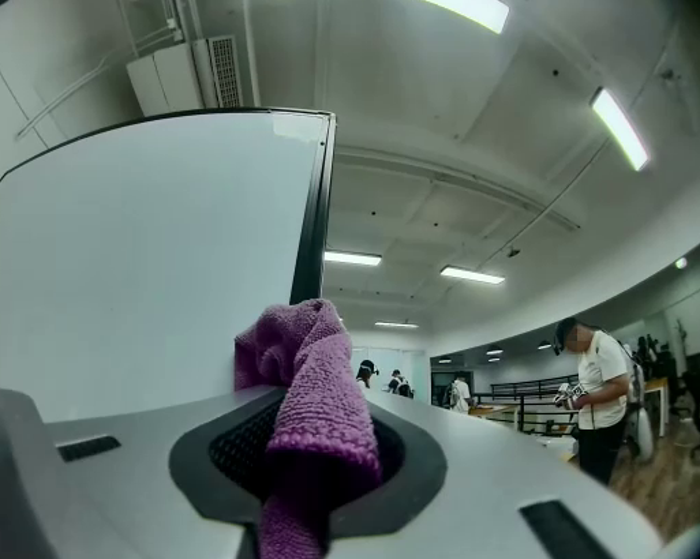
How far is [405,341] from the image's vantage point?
5070 millimetres

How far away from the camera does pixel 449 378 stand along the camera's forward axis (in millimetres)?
4877

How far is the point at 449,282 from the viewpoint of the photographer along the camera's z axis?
182.87 inches

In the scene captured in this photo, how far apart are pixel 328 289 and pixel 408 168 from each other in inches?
150.23

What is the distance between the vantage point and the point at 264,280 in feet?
0.455

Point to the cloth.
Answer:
[311,394]

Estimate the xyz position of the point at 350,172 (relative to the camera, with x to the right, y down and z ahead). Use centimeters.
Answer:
(2.9, -127.6, 233.3)

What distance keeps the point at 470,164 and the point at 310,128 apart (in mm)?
2488

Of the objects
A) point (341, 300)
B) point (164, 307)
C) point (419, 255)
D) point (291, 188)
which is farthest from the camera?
point (341, 300)

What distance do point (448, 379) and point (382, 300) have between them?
2.666 meters

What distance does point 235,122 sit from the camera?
0.733 ft

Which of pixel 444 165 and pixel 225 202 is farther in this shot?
pixel 444 165

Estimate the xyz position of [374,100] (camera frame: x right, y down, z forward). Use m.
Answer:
(0.274, -1.570, 1.517)

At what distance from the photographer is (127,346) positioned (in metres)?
0.091

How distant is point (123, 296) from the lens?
0.103 m

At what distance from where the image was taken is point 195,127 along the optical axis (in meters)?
0.205

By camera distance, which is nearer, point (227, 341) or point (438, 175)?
point (227, 341)

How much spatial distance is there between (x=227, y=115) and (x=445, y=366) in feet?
19.970
